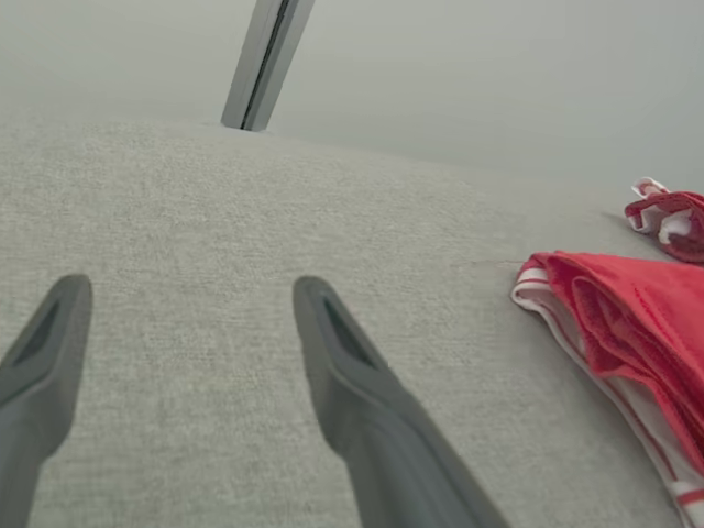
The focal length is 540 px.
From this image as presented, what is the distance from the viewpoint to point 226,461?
0.500ft

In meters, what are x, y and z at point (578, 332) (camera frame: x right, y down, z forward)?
(0.095, 0.030, 0.265)

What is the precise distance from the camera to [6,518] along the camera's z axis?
0.059 meters

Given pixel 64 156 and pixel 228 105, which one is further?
pixel 228 105

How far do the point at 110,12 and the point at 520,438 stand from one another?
55.2 centimetres

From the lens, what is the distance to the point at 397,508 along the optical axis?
68 millimetres

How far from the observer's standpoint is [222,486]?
0.481 ft

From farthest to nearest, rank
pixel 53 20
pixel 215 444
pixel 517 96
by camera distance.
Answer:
pixel 517 96 > pixel 53 20 > pixel 215 444

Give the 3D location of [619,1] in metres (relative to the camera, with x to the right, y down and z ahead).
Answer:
(0.335, -0.337, 0.776)

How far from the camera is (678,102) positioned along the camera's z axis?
936mm

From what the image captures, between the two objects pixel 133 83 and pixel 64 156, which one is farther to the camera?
pixel 133 83

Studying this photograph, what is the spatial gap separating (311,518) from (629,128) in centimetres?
93.1

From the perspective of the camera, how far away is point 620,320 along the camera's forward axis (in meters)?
0.252

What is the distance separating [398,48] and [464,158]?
0.217 metres

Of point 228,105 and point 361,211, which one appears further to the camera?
point 228,105

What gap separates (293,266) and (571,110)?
74.6cm

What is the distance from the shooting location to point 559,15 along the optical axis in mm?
757

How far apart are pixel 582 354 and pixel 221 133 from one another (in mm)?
235

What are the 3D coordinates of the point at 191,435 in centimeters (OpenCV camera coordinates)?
(-4.6, 5.1, 15.3)

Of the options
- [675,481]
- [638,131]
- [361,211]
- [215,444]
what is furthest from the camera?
[638,131]

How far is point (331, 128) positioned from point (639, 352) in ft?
1.825

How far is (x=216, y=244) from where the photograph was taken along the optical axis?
9.01 inches

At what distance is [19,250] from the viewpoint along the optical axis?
0.178 meters
